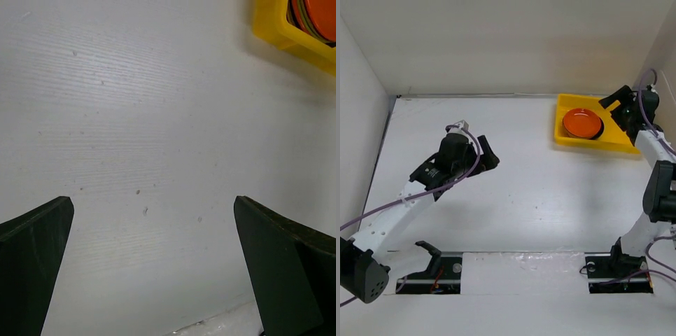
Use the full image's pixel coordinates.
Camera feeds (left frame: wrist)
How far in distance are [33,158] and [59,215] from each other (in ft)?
0.576

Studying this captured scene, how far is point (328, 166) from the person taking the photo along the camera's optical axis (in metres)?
0.564

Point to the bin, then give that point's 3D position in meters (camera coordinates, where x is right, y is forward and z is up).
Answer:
(273,35), at (0.153, 0.400, 0.192)

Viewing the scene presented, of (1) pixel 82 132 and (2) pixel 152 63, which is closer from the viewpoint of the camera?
(1) pixel 82 132

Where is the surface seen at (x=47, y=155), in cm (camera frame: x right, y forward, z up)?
(-12.8, 28.7, 1.4)

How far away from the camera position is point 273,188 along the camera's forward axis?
18.82 inches

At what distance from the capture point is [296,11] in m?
0.403

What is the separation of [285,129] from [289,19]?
0.171 metres

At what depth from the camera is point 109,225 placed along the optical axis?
0.328m

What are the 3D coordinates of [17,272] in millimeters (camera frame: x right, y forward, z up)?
(-53, 94, -37)

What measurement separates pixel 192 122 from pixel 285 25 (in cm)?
18.1

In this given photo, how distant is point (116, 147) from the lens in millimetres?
326

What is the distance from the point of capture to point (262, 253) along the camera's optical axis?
0.111m

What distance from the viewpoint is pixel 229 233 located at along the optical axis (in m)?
0.432

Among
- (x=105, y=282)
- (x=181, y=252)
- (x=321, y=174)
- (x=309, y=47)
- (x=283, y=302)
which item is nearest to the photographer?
(x=283, y=302)

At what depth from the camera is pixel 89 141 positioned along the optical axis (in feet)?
1.014

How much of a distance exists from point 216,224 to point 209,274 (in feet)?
0.257

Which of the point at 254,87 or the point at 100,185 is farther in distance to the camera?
the point at 254,87
